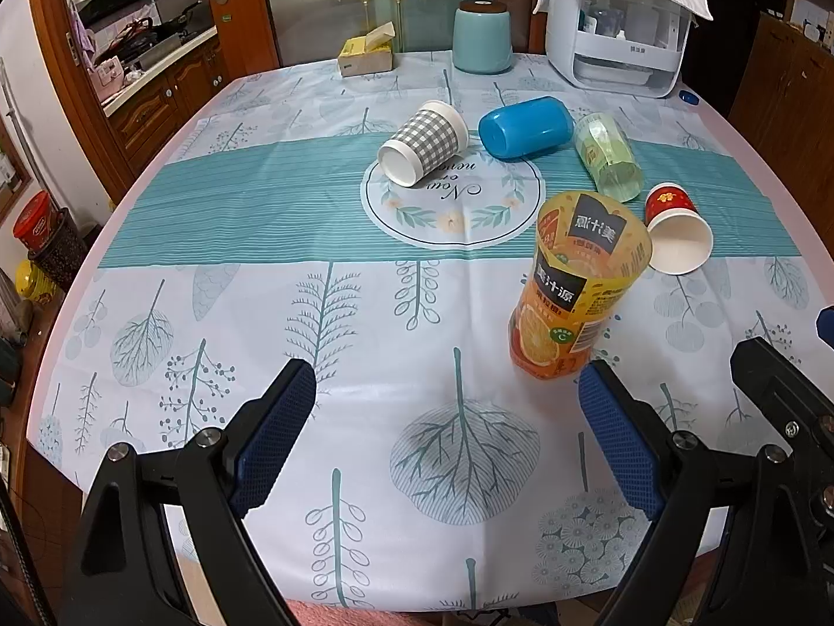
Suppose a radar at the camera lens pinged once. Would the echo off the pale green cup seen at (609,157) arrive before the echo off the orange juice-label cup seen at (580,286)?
no
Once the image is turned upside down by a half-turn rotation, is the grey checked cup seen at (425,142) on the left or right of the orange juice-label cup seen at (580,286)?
right
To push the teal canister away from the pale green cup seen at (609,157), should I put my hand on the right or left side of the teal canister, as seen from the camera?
right
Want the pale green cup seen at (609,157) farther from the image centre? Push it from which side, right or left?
left
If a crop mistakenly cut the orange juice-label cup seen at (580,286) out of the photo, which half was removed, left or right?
right
